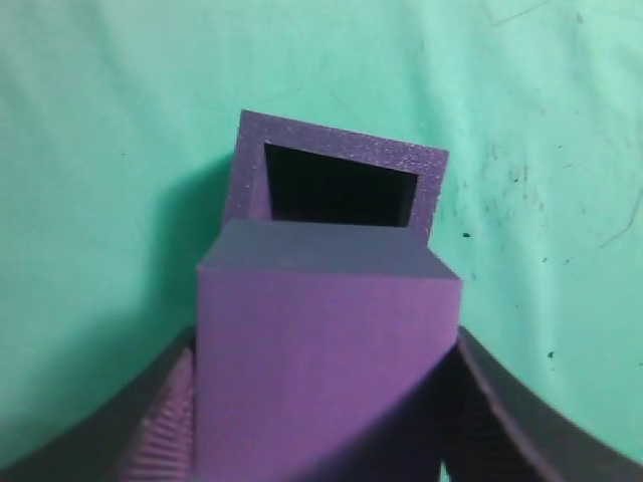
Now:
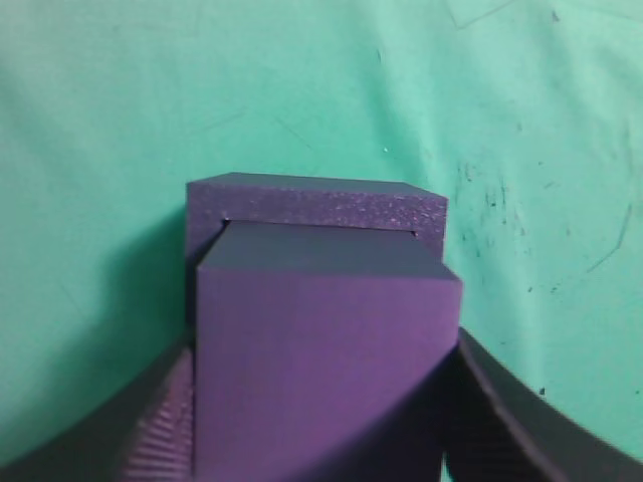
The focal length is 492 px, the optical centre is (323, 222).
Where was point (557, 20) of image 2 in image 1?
[581, 21]
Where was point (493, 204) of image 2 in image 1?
[516, 180]
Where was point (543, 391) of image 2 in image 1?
[551, 354]
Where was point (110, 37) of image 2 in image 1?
[198, 19]
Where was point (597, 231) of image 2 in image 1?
[609, 211]
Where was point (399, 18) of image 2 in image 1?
[442, 14]
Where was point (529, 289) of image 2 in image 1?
[544, 260]
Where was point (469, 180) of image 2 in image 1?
[495, 157]
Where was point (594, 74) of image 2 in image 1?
[613, 70]
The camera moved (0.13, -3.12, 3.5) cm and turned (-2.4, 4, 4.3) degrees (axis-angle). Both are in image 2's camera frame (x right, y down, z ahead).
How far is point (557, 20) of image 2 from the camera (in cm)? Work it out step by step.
In image 1: (581, 21)
Lens distortion: small
With the camera's turn undone = (581, 21) rotated by (2.4, -4, -4.3) degrees = (527, -14)
Disparity in y = -14 − 20 = -34 px
Pixels from centre = -14 − 222 = -236 px
Depth = (focal length × move down − pixels from centre × move ahead) / disparity = (492 × (-3.12) − (-236) × 3.5) / (-34) = (-1535.04 − (-826)) / (-34) = -709.04 / (-34) = 20.9 cm
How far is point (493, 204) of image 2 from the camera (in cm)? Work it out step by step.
In image 1: (516, 180)
Lens distortion: small
With the camera's turn undone = (516, 180) rotated by (2.4, -4, -4.3) degrees = (474, 148)
Disparity in y = 148 − 204 = -56 px
Pixels from centre = 148 − 222 = -74 px
Depth = (focal length × move down − pixels from centre × move ahead) / disparity = (492 × (-3.12) − (-74) × 3.5) / (-56) = (-1535.04 − (-259)) / (-56) = -1276.04 / (-56) = 22.8 cm
